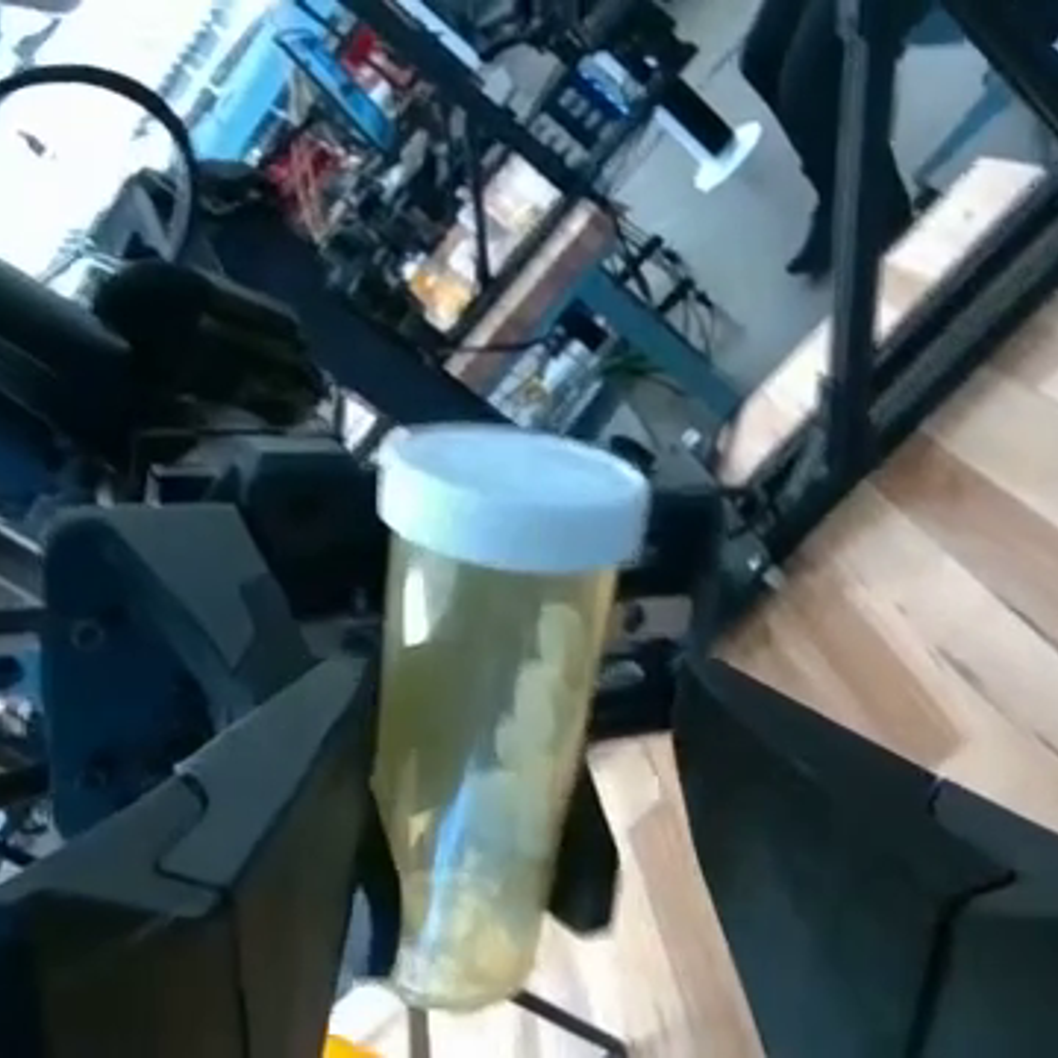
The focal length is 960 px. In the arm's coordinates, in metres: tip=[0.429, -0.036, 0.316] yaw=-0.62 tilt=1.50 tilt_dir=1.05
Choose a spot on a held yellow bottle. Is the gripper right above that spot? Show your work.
Held yellow bottle: pixel (492, 733)
Going straight down, the gripper lands at: (540, 702)
Error right in the image ≈ -0.001 m
Error up in the image ≈ -0.008 m
Image right, in the arm's axes = (cos(yaw), sin(yaw)) = (cos(-0.62), sin(-0.62)) = (0.814, -0.581)
Image up, in the arm's axes = (-sin(yaw), cos(yaw)) = (0.581, 0.814)
Move = error right * image right + error up * image up = -0.001 * (0.814, -0.581) + (-0.008) * (0.581, 0.814) = (-0.005, -0.006) m
Goal = tip + move = (0.429, -0.036) + (-0.005, -0.006) = (0.424, -0.042) m
Length of the move = sqrt((-0.005)^2 + (-0.006)^2) = 0.008 m
Lined up (within 0.02 m)? 0.008 < 0.02, so yes
